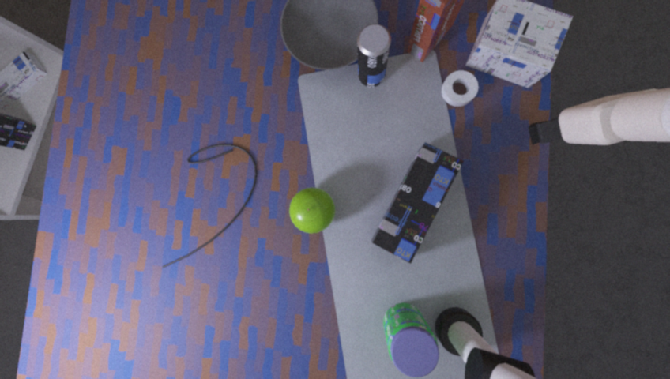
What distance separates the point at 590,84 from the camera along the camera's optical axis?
4.404ft

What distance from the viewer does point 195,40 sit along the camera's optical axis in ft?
2.251

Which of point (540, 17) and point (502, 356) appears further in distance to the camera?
point (540, 17)

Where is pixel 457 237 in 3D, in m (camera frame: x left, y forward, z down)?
(-0.226, 0.608, 0.088)

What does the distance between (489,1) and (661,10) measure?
51.25 inches

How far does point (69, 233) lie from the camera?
67.4cm

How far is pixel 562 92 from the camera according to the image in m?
1.349

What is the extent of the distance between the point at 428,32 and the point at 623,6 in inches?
55.38

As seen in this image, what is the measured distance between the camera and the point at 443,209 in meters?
0.614

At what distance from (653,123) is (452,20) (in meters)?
0.429

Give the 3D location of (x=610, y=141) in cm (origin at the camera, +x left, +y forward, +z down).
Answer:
(-26.0, 31.1, -4.5)

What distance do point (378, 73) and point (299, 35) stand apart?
7.65 inches

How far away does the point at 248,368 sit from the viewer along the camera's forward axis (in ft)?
2.040

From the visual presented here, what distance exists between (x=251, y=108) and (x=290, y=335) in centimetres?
44.9

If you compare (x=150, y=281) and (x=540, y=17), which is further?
(x=150, y=281)

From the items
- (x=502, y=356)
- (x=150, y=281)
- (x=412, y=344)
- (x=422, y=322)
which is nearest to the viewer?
(x=502, y=356)

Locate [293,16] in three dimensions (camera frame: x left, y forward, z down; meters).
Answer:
(0.082, 0.647, -0.340)

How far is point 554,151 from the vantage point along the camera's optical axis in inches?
52.47

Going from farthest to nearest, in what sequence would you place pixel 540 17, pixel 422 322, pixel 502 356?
pixel 540 17
pixel 422 322
pixel 502 356

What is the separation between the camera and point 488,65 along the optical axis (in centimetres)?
60.4

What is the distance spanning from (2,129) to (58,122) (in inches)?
24.70

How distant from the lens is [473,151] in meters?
0.620

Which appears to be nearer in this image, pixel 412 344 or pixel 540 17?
pixel 412 344
